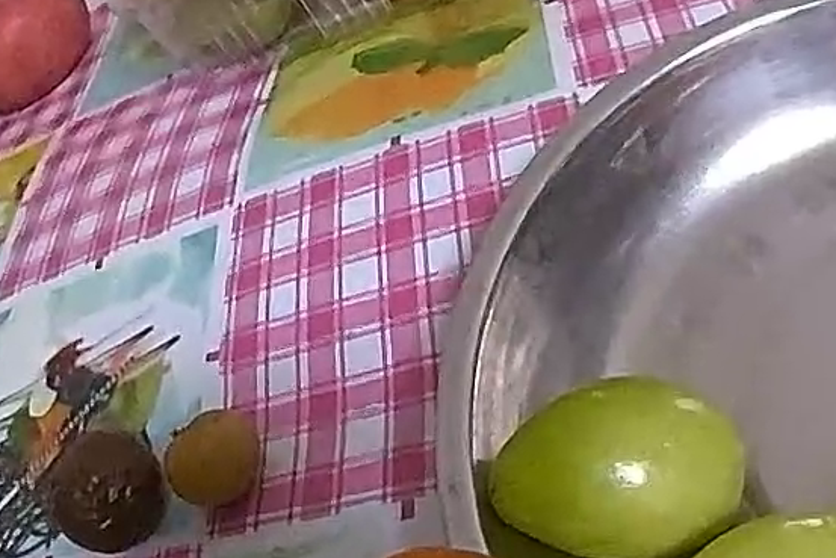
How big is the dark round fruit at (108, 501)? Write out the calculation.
True size ≈ 3.4 cm
Edge pixels: (108, 430), (108, 552)
Size in the image = 552 − 430 = 122 px
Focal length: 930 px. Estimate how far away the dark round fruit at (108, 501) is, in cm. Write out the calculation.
Depth = focal length × true size / size in the image = 930 × 3.4 / 122 = 25.9 cm
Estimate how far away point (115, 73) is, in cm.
44.4
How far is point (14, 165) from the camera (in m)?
0.424
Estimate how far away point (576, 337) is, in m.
0.224
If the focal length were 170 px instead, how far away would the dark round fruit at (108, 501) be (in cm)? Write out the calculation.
Depth = focal length × true size / size in the image = 170 × 3.4 / 122 = 4.7 cm
